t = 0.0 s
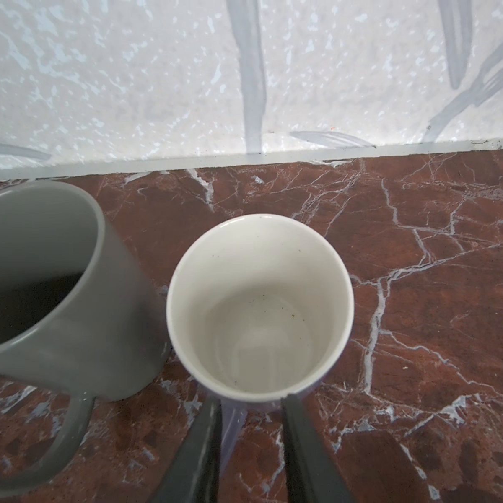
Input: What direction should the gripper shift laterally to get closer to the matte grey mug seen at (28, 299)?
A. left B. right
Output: A. left
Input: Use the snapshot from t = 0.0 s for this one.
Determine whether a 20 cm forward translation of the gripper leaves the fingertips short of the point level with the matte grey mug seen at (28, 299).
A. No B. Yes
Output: A. No
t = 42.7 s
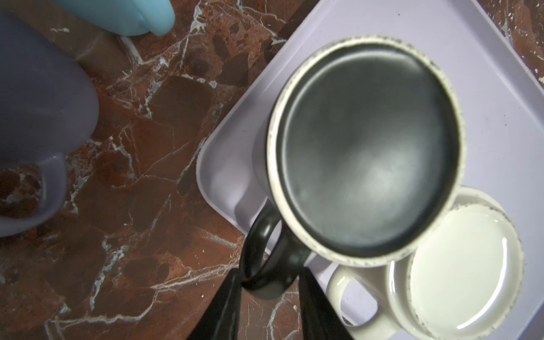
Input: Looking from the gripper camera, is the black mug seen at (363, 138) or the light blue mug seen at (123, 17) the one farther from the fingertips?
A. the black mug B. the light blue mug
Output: B. the light blue mug
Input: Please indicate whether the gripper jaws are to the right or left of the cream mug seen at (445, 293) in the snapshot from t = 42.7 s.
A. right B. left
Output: B. left
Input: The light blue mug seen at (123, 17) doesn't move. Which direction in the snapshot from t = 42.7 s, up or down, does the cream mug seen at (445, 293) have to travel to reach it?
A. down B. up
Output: B. up
